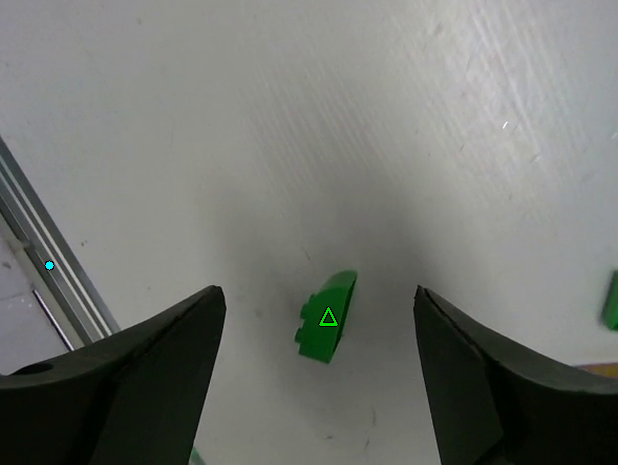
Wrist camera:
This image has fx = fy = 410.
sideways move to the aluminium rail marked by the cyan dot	20.5 cm left
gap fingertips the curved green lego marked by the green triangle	8.2 cm
